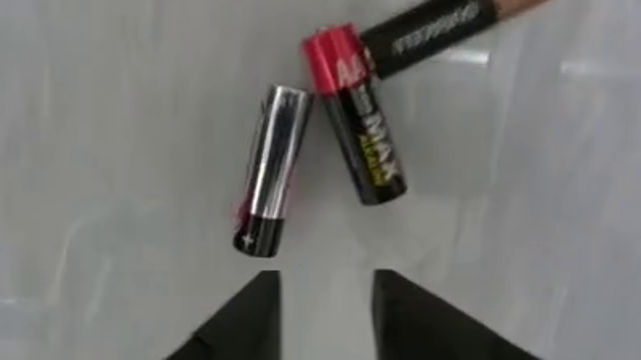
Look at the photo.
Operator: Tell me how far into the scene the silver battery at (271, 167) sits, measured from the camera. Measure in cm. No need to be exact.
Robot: 14 centimetres
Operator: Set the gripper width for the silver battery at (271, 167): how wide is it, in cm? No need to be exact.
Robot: 1 centimetre
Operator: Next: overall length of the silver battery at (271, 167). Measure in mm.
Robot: 46 millimetres
